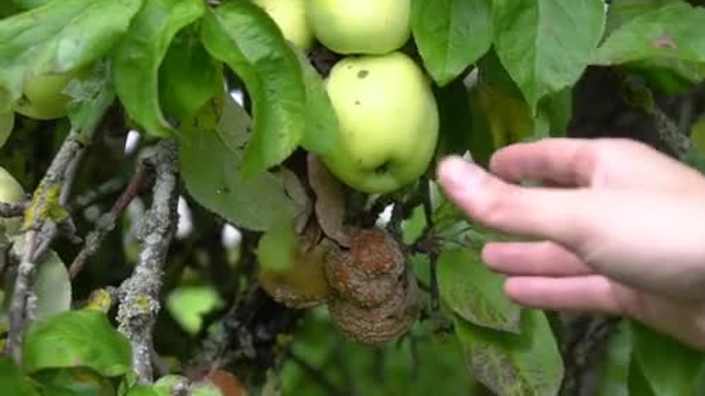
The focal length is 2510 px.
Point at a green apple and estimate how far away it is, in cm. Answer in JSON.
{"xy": [382, 122], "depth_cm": 133.1}
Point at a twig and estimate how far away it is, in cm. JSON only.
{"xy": [151, 260], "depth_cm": 133.2}
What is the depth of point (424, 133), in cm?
135.8
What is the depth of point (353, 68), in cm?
134.0
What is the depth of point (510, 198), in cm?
118.1
